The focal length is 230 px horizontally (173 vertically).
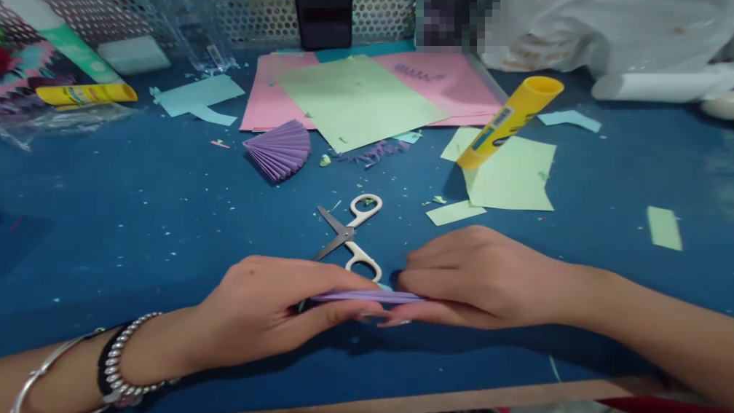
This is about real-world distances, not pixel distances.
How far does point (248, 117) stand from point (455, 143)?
247 millimetres

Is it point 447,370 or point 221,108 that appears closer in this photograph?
point 447,370

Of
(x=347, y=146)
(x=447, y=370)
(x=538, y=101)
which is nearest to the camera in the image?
(x=447, y=370)

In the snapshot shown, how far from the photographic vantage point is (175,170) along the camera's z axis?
225 mm

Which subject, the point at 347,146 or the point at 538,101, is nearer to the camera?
the point at 538,101

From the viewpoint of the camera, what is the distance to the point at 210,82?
1.037ft

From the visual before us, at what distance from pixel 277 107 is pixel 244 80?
0.321 feet

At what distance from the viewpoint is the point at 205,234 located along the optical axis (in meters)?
0.19

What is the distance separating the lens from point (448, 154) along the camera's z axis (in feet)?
0.88

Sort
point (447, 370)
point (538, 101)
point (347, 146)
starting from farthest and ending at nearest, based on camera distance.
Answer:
point (347, 146) > point (538, 101) > point (447, 370)

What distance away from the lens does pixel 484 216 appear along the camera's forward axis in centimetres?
22.6

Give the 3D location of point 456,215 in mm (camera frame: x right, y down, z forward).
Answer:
(81, 12, 223)

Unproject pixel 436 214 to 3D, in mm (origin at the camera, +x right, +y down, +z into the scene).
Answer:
(64, 10, 222)

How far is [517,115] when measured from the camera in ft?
0.62

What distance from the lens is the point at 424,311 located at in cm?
11.8

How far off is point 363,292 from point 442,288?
4.0 cm

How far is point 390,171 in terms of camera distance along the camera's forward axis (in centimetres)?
24.9

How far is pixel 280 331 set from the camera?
10.5cm

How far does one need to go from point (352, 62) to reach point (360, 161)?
235 millimetres

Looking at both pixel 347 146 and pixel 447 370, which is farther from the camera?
pixel 347 146

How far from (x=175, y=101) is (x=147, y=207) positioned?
8.21 inches

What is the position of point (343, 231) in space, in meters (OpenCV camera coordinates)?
(-0.021, 0.030, 0.200)

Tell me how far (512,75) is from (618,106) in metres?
0.14
